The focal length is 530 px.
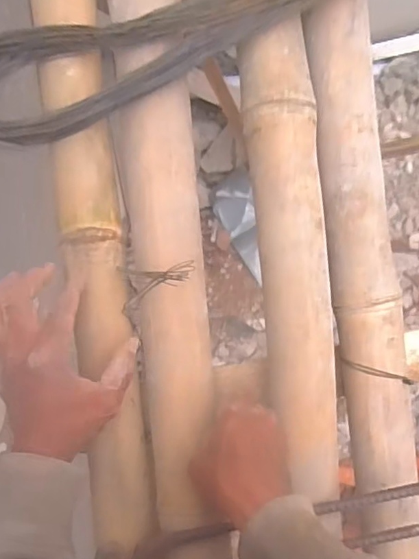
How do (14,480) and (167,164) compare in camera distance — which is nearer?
(14,480)

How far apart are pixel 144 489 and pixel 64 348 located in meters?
0.16

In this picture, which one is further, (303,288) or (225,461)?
(303,288)

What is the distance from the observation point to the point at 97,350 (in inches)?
18.07

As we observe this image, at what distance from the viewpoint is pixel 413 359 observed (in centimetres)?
53.0

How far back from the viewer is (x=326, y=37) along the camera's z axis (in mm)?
486

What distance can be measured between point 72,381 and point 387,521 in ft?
1.01

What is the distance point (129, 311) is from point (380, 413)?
246 mm

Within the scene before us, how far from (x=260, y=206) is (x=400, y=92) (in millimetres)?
2041

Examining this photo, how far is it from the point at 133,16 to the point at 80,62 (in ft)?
0.19

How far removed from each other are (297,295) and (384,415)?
0.454 feet

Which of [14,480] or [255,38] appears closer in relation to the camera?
[14,480]

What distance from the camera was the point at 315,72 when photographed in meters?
0.49

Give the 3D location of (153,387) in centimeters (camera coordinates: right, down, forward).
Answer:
(-5.2, 10.0, 47.7)

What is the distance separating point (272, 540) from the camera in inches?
13.44

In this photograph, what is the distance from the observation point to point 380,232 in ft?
1.58

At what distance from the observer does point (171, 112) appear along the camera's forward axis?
0.48 metres

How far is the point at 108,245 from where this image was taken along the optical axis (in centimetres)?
47.6

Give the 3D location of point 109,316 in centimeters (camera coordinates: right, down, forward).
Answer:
(-9.0, 3.4, 46.9)

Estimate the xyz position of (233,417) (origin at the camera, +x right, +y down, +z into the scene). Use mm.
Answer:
(20, 114, 422)

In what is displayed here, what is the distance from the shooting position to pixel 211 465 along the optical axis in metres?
0.40
